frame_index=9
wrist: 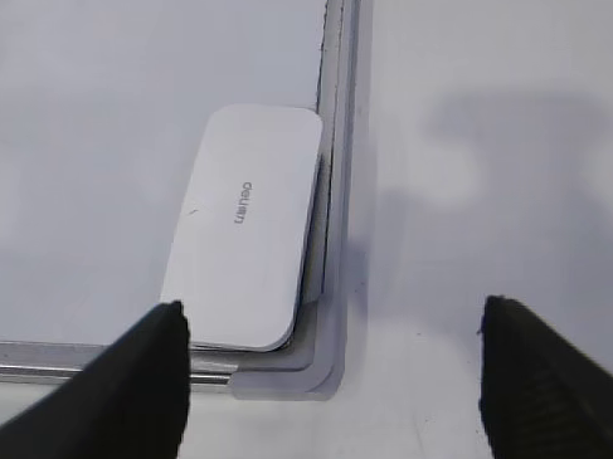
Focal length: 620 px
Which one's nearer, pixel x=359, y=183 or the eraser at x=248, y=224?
the eraser at x=248, y=224
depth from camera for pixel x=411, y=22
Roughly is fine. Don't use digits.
three hundred ninety-three millimetres
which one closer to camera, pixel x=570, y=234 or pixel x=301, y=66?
pixel x=570, y=234
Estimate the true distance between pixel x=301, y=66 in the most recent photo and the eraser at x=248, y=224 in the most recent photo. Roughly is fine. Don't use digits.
one hundred thirty millimetres
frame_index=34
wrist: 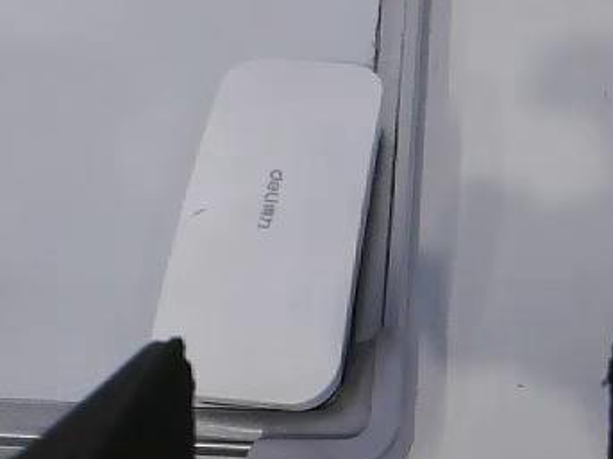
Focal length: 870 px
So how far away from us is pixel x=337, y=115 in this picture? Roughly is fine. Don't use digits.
three hundred eleven millimetres
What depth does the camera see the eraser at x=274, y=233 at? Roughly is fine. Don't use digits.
two hundred ninety millimetres
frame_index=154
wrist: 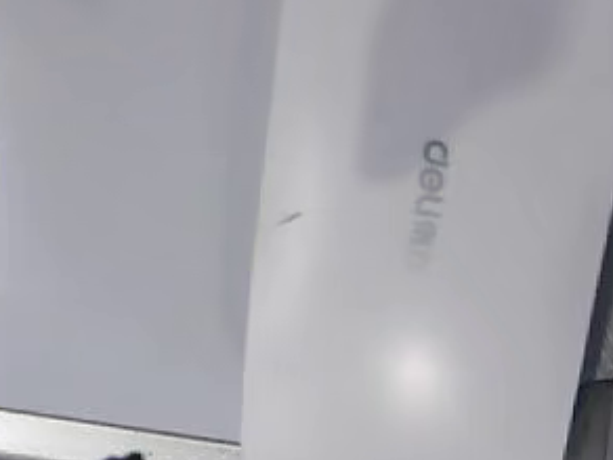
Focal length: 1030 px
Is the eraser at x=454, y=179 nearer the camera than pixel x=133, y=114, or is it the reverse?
the eraser at x=454, y=179
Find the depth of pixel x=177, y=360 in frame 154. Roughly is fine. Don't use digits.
two hundred thirty-three millimetres
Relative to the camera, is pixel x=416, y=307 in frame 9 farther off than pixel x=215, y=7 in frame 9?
no
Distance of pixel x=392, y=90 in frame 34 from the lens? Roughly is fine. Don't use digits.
three hundred forty-eight millimetres
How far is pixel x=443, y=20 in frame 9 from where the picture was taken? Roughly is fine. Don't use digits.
three hundred ninety-one millimetres
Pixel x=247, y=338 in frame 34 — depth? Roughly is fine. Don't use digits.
two hundred seventy-eight millimetres
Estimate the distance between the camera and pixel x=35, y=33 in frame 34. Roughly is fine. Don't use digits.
three hundred ninety-six millimetres
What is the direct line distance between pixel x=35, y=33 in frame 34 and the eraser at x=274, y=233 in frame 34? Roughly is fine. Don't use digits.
one hundred seventy-three millimetres
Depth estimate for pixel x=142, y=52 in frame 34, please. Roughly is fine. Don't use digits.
three hundred eighty-two millimetres
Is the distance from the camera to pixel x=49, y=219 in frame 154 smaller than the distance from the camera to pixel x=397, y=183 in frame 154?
no
